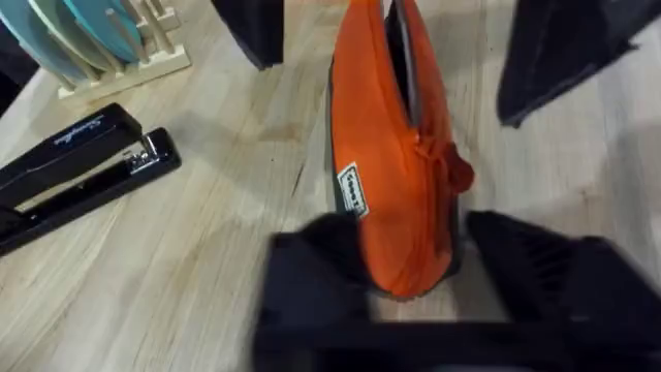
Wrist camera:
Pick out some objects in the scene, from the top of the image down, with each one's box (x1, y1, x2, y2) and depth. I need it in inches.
orange pencil case: [329, 0, 474, 298], 7.7 in
blue plate: [0, 0, 85, 80], 11.4 in
wooden dish rack: [32, 0, 191, 104], 13.3 in
black stapler: [0, 103, 181, 256], 10.5 in

